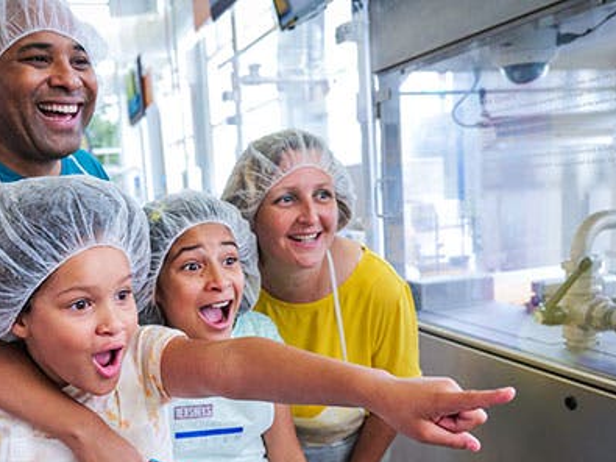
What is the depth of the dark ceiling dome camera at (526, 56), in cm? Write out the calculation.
Endpoints: (495, 51), (556, 51)
True span: about 14.6 cm
Span in pixels = 556 - 495 = 61 px
Focal length: about 720 px
Depth = focal length * true span / span in pixels = 720 * 14.6 / 61 = 172.3 cm
